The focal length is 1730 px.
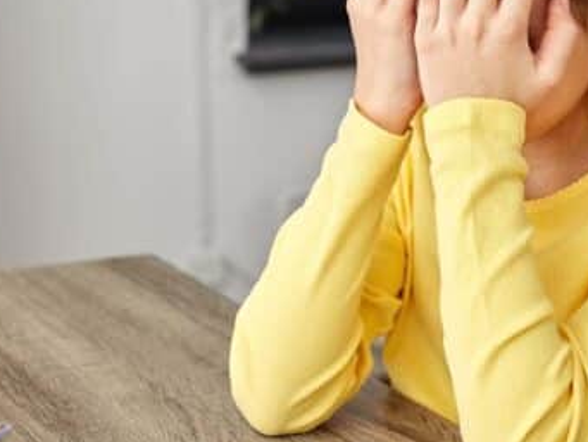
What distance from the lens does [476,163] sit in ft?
3.47

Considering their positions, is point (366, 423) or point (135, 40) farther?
point (135, 40)

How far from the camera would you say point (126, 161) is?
334cm

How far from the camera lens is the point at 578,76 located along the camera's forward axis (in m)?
1.16

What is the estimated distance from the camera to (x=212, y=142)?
11.1ft

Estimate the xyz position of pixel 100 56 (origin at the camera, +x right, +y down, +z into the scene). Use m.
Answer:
(-0.36, -0.31, 3.27)

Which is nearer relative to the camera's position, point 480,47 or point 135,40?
point 480,47

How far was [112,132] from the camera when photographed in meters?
3.31

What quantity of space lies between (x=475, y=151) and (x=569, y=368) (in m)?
0.14

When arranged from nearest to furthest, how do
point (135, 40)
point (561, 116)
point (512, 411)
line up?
point (512, 411)
point (561, 116)
point (135, 40)

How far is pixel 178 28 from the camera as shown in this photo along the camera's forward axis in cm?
333

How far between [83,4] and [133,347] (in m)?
2.00

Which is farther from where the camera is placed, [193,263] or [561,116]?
[193,263]

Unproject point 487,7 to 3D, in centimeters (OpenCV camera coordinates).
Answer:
(12, -13, 107)

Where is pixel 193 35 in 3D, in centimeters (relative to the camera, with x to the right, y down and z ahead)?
(-19, -36, 334)

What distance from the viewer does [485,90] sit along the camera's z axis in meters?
1.08

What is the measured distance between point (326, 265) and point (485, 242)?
15 centimetres

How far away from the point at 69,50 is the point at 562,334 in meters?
2.28

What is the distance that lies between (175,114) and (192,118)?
1.4 inches

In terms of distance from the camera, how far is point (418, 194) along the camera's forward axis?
129cm

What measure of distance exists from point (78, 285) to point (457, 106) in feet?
1.82

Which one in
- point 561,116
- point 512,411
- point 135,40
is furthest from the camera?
point 135,40

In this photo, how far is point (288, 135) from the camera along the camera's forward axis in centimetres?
346
